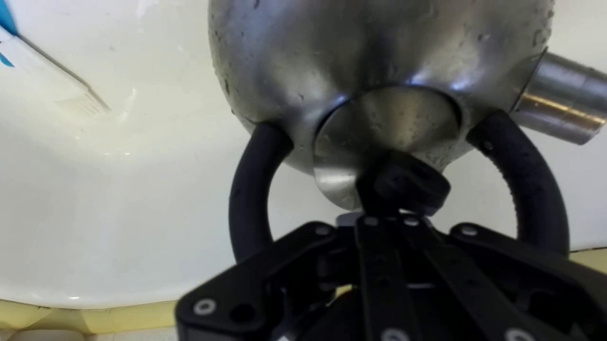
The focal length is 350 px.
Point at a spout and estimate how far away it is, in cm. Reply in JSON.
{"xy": [565, 99], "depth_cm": 14.1}
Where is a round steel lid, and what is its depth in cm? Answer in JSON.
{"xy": [393, 118], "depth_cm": 13.2}
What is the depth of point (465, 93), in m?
0.13
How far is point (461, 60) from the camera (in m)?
0.12
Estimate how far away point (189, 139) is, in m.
0.37
